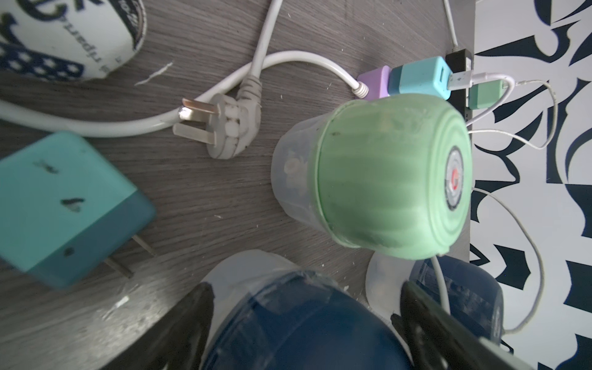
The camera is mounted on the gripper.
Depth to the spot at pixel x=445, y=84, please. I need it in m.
0.189
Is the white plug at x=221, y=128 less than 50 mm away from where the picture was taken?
No
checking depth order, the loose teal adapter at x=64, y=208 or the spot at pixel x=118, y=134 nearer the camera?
loose teal adapter at x=64, y=208
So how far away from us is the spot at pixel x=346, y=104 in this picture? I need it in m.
0.116
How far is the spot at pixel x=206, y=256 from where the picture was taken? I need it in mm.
133
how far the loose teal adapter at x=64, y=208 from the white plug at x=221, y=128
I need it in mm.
65
